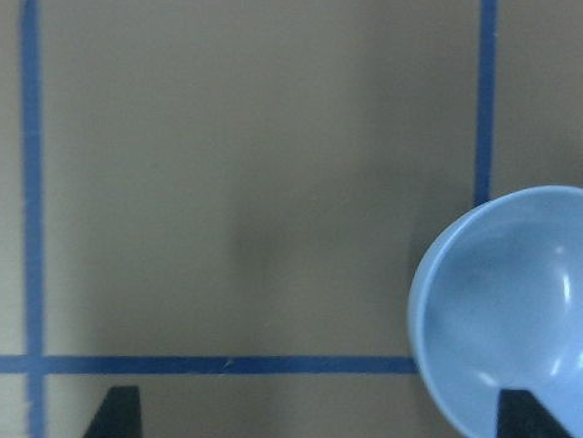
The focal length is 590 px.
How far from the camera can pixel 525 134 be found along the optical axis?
34.3 cm

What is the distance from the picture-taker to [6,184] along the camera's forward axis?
0.298m

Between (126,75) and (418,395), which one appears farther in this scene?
(418,395)

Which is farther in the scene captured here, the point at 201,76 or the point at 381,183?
the point at 381,183

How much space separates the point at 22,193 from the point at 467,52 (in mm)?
255

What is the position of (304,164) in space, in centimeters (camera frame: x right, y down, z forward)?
(0.7, -3.0, 32.3)

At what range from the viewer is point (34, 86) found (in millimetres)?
296

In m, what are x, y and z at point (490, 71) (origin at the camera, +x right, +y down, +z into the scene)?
(0.112, -0.083, 0.337)

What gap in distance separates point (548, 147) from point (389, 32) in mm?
114

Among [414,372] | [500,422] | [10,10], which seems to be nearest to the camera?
[500,422]

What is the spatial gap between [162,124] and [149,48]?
40 mm

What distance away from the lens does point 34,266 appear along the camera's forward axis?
0.303 metres

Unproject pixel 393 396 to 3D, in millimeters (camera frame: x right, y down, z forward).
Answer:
(58, 102, 341)

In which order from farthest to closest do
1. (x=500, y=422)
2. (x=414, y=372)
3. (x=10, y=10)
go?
(x=414, y=372) > (x=10, y=10) > (x=500, y=422)

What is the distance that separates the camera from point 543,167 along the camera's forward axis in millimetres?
346

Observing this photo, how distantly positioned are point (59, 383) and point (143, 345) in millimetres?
49

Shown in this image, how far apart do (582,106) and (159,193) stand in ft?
0.807

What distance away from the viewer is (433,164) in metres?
0.335

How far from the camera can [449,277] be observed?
33.7cm

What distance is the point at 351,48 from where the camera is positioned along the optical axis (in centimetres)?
32.3

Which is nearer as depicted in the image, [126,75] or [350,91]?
[126,75]

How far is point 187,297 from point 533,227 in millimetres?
191

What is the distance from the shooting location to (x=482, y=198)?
0.342 metres
